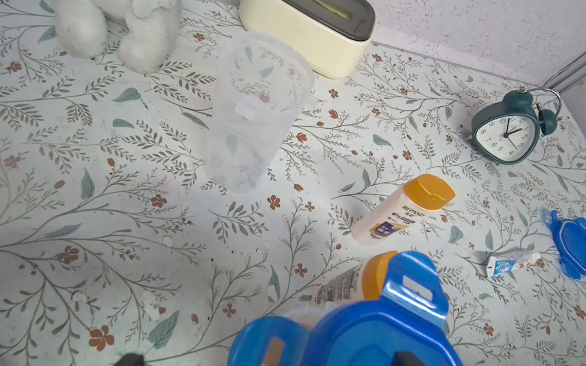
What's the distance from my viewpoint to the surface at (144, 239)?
The camera is 277 millimeters from the surface at (144, 239).
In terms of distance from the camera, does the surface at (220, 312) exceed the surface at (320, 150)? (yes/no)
No.
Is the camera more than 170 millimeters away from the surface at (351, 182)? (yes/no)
Yes.
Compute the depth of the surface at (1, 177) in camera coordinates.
I'd say 259 millimeters.
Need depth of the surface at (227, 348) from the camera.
Roughly 258 millimeters.
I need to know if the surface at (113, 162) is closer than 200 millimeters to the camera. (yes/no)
No.
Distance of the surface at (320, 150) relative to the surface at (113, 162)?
They're about 246 millimeters apart.
